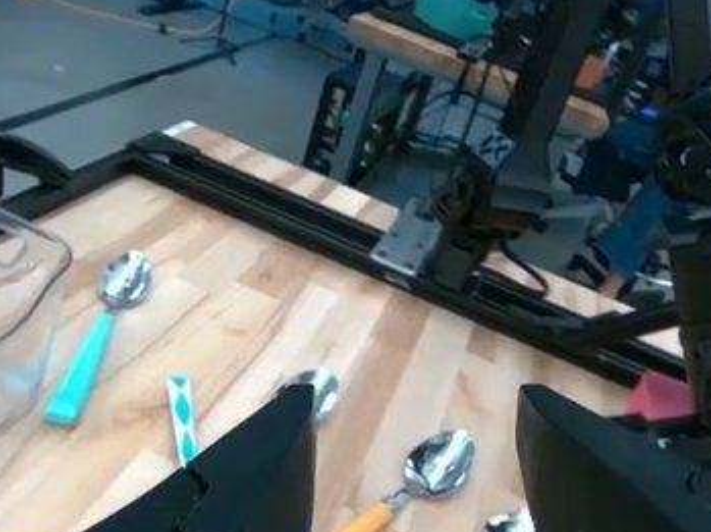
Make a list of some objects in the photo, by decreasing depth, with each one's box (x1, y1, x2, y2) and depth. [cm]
wooden workbench: [346, 12, 609, 139]; 181.8 cm
metal spoon: [43, 251, 153, 426]; 53.4 cm
blue white patterned spoon: [167, 375, 198, 467]; 45.2 cm

